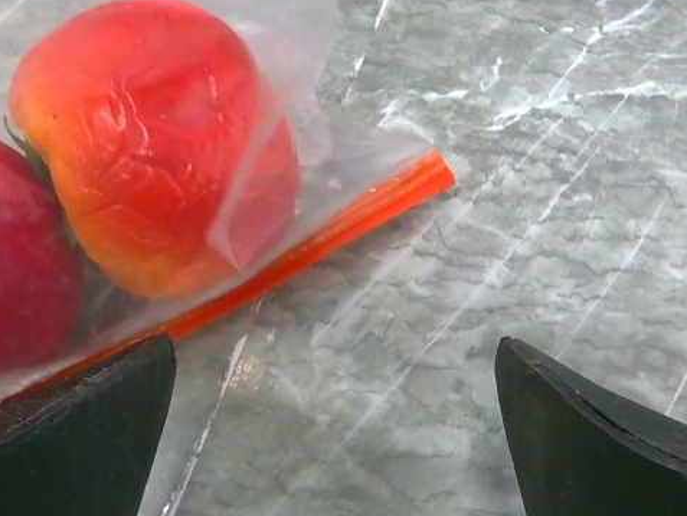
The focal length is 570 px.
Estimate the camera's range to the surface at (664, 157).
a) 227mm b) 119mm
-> a
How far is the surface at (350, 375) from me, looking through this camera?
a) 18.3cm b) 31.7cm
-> a
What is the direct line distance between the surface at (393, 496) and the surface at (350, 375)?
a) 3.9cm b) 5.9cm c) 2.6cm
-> a
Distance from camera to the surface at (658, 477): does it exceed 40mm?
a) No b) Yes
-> b
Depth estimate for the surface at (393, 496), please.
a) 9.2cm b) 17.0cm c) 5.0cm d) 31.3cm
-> b
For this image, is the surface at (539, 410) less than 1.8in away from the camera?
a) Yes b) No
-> b
